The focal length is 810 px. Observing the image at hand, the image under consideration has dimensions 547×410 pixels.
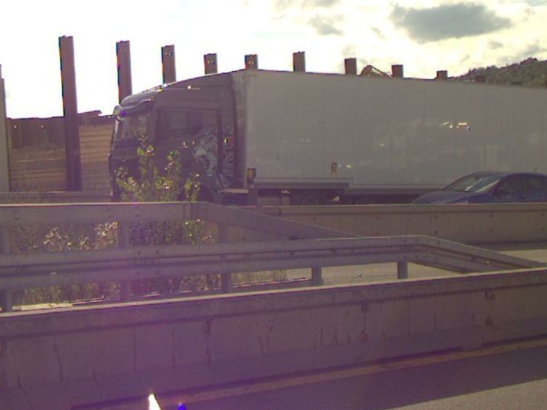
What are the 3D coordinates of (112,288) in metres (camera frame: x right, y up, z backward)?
(-1.93, -0.96, -9.49)

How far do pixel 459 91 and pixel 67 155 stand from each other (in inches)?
485

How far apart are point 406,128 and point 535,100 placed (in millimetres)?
5325

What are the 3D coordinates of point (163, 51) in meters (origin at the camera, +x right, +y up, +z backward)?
(-3.92, 5.29, -28.40)

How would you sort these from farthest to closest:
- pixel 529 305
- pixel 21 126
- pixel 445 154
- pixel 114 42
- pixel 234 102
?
pixel 21 126
pixel 114 42
pixel 445 154
pixel 234 102
pixel 529 305

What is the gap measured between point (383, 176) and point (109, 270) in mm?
16861

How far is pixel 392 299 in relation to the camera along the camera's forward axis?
6.91 metres

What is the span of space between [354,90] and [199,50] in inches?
332

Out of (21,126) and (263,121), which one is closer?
(263,121)

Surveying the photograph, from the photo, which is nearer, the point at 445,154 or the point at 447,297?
the point at 447,297

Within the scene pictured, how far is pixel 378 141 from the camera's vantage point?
23705 mm

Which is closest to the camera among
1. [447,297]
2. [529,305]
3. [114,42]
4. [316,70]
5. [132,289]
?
[447,297]

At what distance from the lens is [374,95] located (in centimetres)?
2360

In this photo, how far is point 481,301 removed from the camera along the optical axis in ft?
24.9

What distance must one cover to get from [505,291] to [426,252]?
305cm

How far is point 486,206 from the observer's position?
59.4ft

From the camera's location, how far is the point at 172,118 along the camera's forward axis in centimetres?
2014

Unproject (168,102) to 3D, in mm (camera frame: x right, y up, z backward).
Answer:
(-2656, 2491, -20178)

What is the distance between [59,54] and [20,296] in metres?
18.1

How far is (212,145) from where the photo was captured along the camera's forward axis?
20.7m

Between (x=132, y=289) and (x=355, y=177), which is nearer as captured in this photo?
(x=132, y=289)

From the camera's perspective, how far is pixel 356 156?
2335cm

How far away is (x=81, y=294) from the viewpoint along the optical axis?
8911 millimetres
